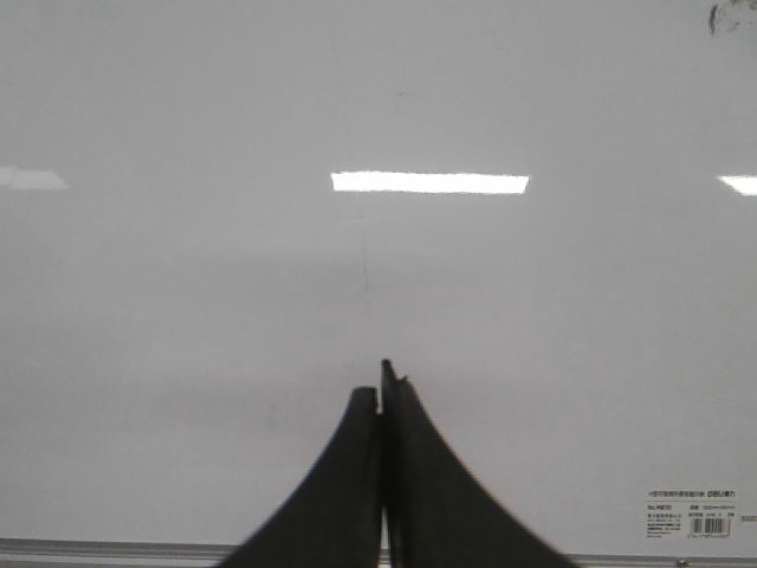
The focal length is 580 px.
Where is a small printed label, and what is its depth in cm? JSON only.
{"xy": [677, 514], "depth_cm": 32.5}
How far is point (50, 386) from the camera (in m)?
0.32
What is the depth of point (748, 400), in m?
0.32
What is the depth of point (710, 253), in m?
0.31
